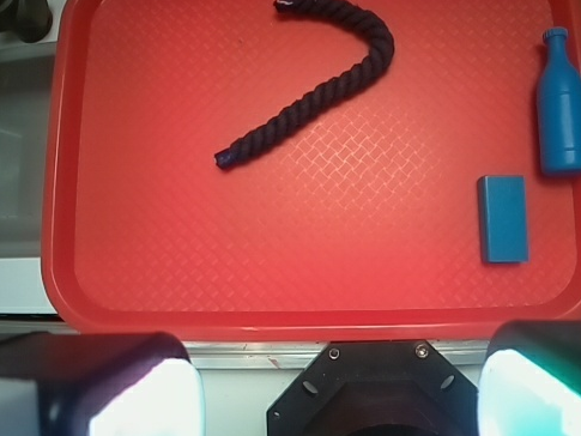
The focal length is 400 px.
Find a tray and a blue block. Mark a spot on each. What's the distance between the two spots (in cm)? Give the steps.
Tray: pixel (319, 318), depth ≈ 28.5 cm
Blue block: pixel (502, 219), depth ≈ 28.7 cm
Difference across the image ≈ 15.2 cm
Depth difference = 28.7 − 28.5 = 0.2 cm
Distance = √(difference across the image² + depth difference²) = √(15.2² + 0.2²) = 15.2 cm
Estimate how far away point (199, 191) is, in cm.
30.1
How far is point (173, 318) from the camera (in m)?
0.287
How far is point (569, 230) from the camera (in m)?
0.298
